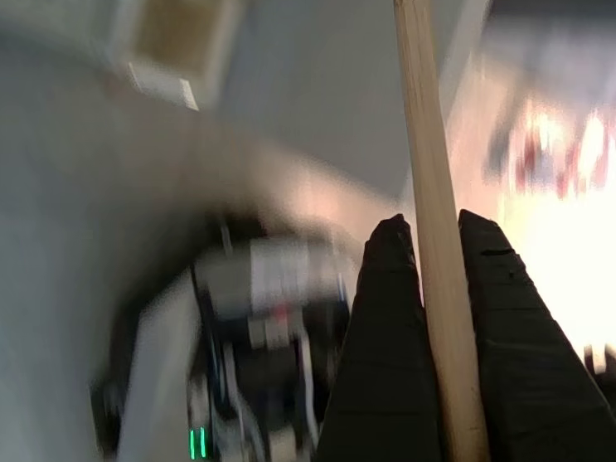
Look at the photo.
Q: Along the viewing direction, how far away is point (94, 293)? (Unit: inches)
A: About 41.7 in.
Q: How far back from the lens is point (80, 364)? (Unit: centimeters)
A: About 109.6 cm.
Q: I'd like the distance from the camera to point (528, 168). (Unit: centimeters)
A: About 134.0 cm.
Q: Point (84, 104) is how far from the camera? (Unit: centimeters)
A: About 95.0 cm.
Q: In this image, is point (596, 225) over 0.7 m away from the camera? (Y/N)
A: Y.
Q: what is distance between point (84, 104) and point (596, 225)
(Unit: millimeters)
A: About 1458 mm.
